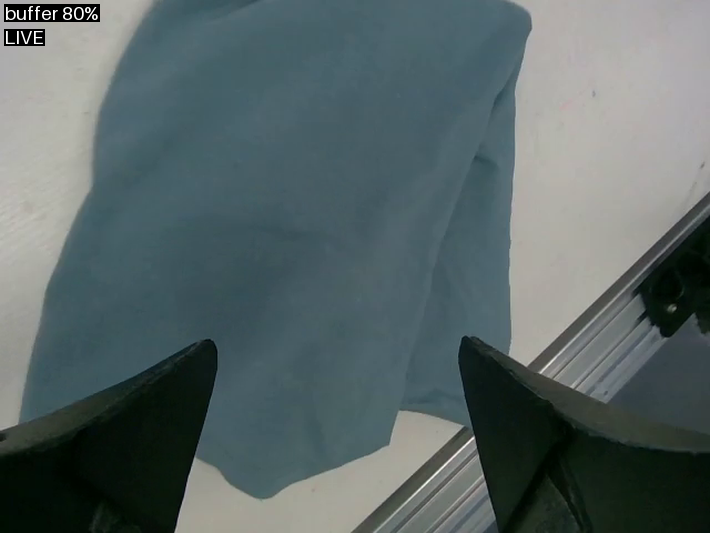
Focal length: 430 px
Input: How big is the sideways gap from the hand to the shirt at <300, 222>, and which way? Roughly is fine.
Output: 0.03 m to the left.
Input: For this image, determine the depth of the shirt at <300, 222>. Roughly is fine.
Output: Roughly 0.27 m.
